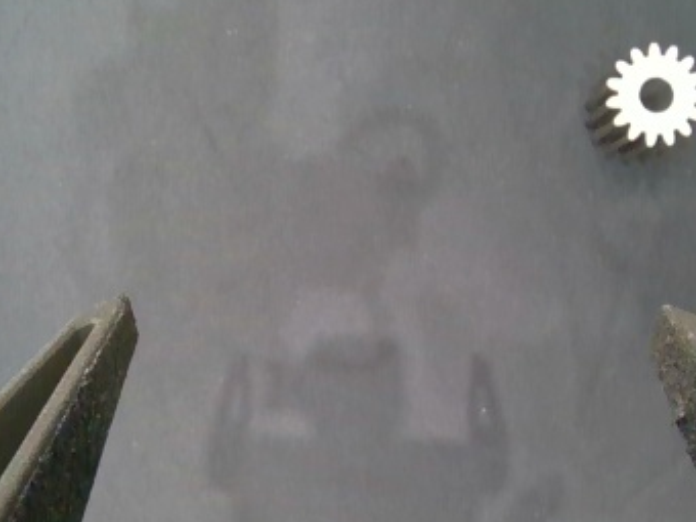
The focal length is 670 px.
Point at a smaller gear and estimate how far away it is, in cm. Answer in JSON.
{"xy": [645, 107], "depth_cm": 29.4}
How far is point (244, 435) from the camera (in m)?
0.304
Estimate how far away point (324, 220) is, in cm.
30.2
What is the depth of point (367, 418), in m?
0.305
